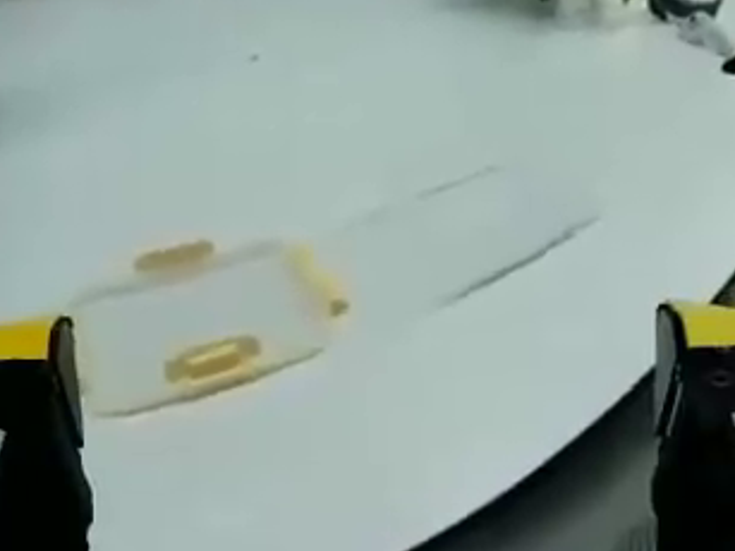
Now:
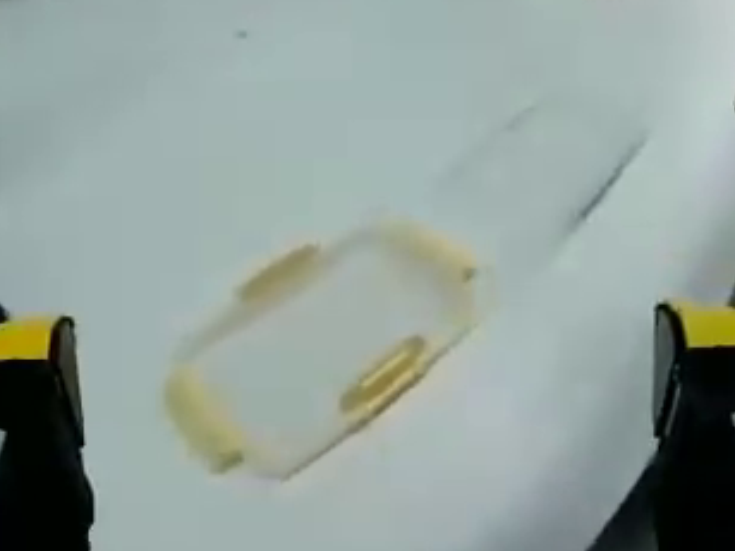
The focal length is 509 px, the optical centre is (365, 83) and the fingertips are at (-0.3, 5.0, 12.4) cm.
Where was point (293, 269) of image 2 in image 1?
[188, 258]
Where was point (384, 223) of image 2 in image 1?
[285, 244]
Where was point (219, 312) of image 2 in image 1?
[116, 276]
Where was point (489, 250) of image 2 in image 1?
[368, 292]
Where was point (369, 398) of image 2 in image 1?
[197, 376]
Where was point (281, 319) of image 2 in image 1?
[163, 296]
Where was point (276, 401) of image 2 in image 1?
[130, 356]
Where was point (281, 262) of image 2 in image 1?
[176, 249]
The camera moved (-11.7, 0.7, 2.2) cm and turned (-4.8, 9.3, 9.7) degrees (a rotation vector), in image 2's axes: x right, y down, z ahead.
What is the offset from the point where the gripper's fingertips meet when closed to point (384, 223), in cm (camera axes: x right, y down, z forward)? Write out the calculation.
In image 1: (285, 244)
Lens distortion: small
Without the rotation = (285, 244) rotated by (4.8, -9.3, -9.7) degrees = (226, 221)
Parallax in x = 226 - 384 = -158 px
Pixels from centre = 226 - 365 = -139 px
Depth = (focal length * move right - pixels from centre * move ahead) / parallax = (509 * (-11.7) - (-139) * 2.2) / (-158) = (-5955.3 - (-305.8)) / (-158) = -5649.5 / (-158) = 35.8 cm
Right of the camera ≈ 1.3 cm
Down from the camera ≈ 10.2 cm
Offset = (right, down, depth) - fingertips = (1.3, 10.2, 35.8) - (-0.3, 5.0, 12.4) = (1.6, 5.2, 23.4) cm
Would the fingertips close on that exact spot? no
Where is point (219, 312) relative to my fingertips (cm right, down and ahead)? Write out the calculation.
In image 1: (116, 276)
Lens distortion: too large to triangulate
Depth ≈ 29.7 cm
Right of the camera ≈ -9.5 cm
Down from the camera ≈ 14.9 cm
Offset = (right, down, depth) - fingertips = (-9.5, 14.9, 29.7) - (-0.3, 5.0, 12.4) = (-9.2, 9.9, 17.3) cm
Would the fingertips close on that exact spot? no
